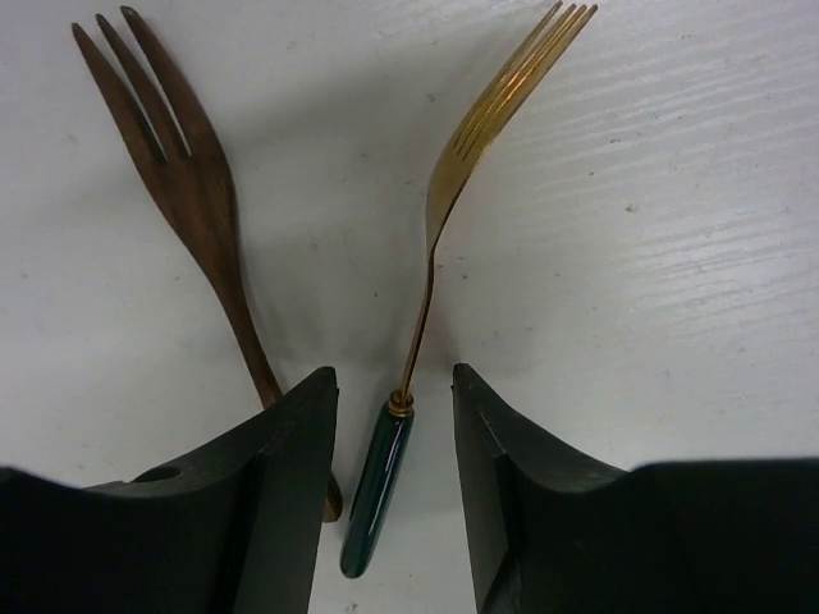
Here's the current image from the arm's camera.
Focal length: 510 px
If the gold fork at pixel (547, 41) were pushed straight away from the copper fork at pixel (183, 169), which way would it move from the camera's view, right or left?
Right

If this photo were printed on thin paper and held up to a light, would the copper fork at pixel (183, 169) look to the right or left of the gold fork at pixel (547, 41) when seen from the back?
Right

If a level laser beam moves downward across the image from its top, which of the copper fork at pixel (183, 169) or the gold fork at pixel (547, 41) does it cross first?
The gold fork

